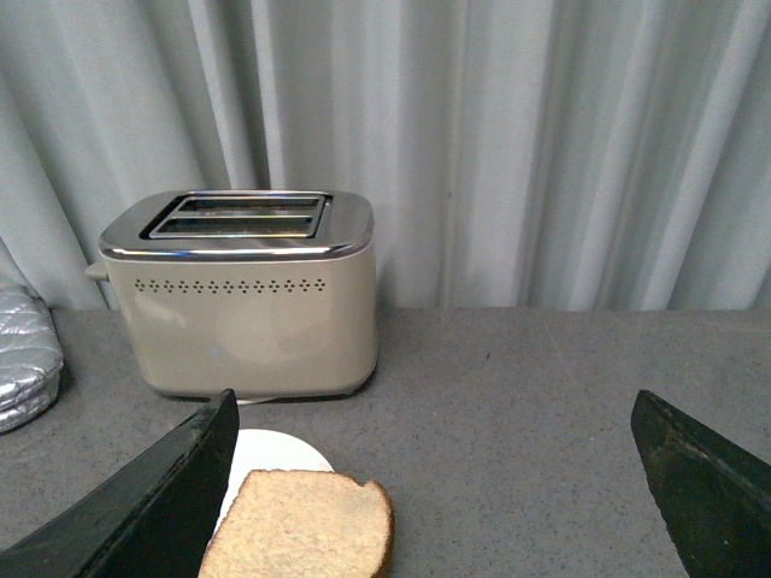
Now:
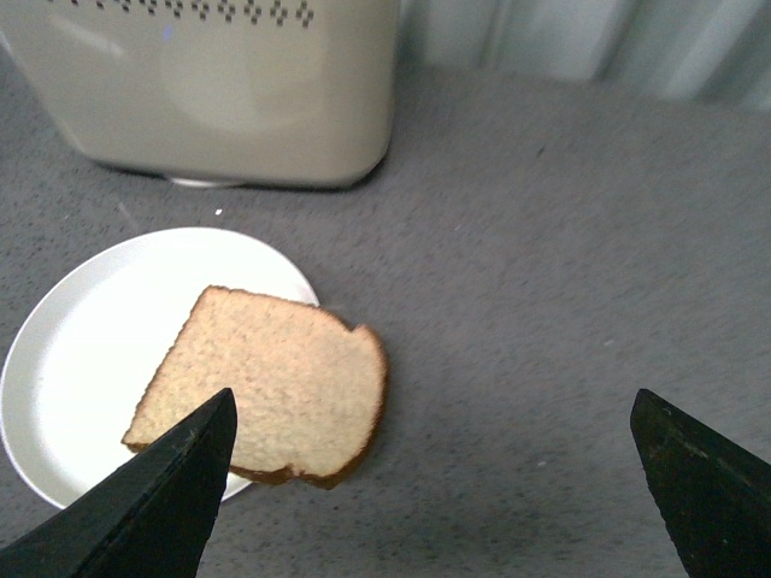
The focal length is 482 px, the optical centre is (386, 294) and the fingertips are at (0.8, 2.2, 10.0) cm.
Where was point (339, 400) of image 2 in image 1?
[358, 536]
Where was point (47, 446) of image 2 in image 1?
out of view
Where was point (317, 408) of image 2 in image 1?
[341, 544]
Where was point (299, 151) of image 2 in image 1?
[314, 369]
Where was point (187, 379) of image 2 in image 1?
[238, 540]
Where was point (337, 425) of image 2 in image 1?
[358, 555]
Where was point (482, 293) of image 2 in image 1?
[459, 458]
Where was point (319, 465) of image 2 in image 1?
out of view
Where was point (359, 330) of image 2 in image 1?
[368, 484]
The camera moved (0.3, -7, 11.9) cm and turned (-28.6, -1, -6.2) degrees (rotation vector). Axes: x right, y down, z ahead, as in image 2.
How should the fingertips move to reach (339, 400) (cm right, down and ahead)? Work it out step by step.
Same point in image 1: (358, 536)
Lens distortion: small
With the camera's turn undone = (358, 536) rotated by (28.6, 1, 6.2) degrees = (358, 275)
Disparity in y = 275 - 400 = -125 px
Pixels from centre = 275 - 294 = -19 px
Depth = (focal length * move down - pixels from centre * move ahead) / disparity = (482 * (-7) - (-19) * 11.9) / (-125) = (-3374 - (-226.1)) / (-125) = -3147.9 / (-125) = 25.2 cm
Right of the camera = (x - centre x) * depth / focal length = (339 - 386) * 25.2 / 482 = -2.5 cm
Down from the camera = (y - centre y) * depth / focal length = (400 - 294) * 25.2 / 482 = 5.5 cm
Offset = (right, down, depth) - fingertips = (-2.5, 5.5, 25.2) - (0.8, 2.2, 10.0) = (-3.3, 3.3, 15.2) cm
Between the fingers? no
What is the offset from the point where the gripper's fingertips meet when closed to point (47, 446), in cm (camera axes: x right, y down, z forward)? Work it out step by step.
Same point in image 1: out of view, so can't triangulate
Depth: about 26.5 cm
Right of the camera: about -18.9 cm
Down from the camera: about 8.5 cm
Offset = (right, down, depth) - fingertips = (-18.9, 8.5, 26.5) - (0.8, 2.2, 10.0) = (-19.7, 6.3, 16.5) cm
Between the fingers? no
